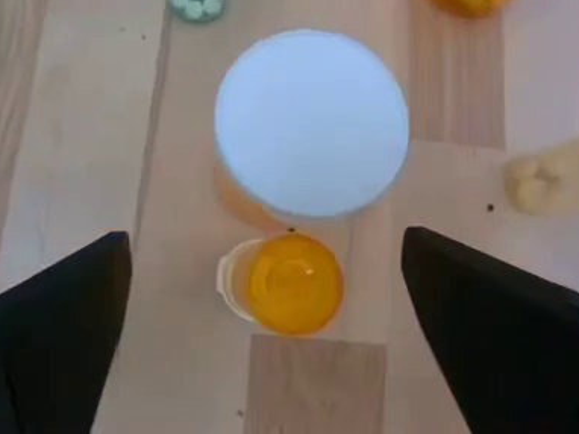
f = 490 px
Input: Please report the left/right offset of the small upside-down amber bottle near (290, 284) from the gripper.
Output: 0.006 m to the right
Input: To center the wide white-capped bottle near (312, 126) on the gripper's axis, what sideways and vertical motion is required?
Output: 0.011 m to the right, 0.026 m up
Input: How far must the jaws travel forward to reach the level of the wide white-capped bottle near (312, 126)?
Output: about 0.011 m
